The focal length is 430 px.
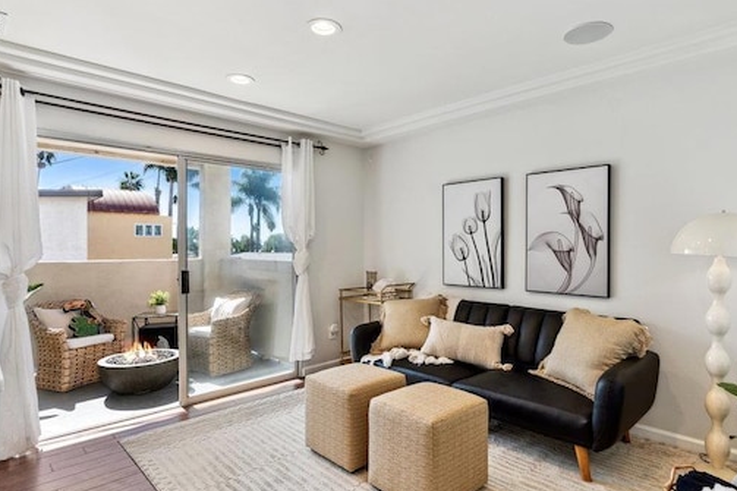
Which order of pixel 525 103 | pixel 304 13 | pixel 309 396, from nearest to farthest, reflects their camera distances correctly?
pixel 304 13, pixel 309 396, pixel 525 103

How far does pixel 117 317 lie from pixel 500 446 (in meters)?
4.77

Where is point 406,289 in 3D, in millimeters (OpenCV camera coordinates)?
(408, 459, 4448)

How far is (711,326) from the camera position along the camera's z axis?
2319 mm

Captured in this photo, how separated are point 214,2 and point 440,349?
267 cm

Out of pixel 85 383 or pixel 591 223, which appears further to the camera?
pixel 85 383

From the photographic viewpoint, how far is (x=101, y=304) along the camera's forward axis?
539cm

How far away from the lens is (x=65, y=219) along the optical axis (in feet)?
20.6

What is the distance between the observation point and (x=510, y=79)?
3.16 m

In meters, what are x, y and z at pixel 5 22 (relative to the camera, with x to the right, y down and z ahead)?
(-1.95, -1.20, 2.44)

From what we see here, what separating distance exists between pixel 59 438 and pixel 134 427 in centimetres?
45

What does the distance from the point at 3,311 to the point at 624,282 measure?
4187 millimetres

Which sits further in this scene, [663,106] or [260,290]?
[260,290]

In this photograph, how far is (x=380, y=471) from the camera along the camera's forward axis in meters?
2.28

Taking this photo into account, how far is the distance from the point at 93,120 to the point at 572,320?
146 inches

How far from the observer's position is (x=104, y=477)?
2.61 m

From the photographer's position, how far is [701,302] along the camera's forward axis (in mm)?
2608

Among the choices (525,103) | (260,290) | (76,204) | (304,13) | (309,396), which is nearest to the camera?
(304,13)

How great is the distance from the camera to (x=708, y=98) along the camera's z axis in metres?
2.59

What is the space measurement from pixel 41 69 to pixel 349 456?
309 cm

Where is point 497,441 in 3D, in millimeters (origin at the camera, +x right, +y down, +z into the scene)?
(884, 1337, 2871)

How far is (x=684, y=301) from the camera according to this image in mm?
2670

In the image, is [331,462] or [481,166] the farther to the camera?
[481,166]
